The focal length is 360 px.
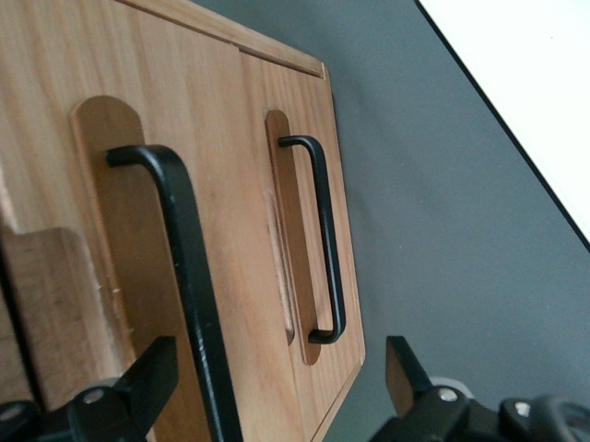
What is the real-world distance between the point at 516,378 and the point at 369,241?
0.202 metres

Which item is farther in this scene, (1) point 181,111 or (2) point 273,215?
(2) point 273,215

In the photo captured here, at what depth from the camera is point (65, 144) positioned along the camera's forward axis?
0.131 m

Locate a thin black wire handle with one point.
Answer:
(188, 276)

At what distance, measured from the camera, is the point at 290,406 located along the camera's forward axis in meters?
0.266

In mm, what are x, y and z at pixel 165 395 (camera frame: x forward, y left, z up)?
(129, 49, -64)

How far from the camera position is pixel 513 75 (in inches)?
11.83

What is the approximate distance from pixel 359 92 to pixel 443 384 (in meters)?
0.322

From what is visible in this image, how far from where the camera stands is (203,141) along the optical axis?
0.651ft

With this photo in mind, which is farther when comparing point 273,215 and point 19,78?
point 273,215

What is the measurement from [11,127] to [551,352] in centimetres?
43.3

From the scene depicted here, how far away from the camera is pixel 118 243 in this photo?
14.4 centimetres

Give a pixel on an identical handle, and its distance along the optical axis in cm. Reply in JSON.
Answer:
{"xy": [324, 239], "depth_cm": 27.7}

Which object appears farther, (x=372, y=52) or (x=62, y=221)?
(x=372, y=52)

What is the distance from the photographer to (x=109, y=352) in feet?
0.468

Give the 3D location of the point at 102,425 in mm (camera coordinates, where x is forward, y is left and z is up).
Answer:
(80, 45, -47)

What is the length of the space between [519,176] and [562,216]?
0.050m

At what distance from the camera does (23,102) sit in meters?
0.119

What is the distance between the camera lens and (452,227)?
355 mm
